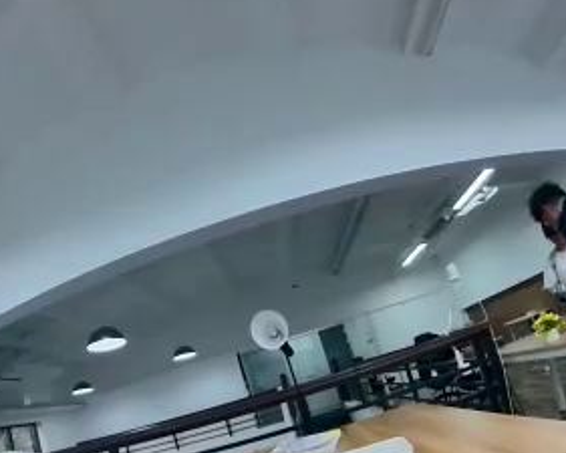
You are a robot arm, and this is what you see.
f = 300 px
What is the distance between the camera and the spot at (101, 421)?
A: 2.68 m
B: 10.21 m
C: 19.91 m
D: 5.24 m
D
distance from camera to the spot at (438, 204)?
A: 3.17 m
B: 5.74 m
B
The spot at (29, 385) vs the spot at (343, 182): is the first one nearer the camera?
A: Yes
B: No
B
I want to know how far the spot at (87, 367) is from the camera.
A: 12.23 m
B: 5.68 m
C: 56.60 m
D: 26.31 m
B
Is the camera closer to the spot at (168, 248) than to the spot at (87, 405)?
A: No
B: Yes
B
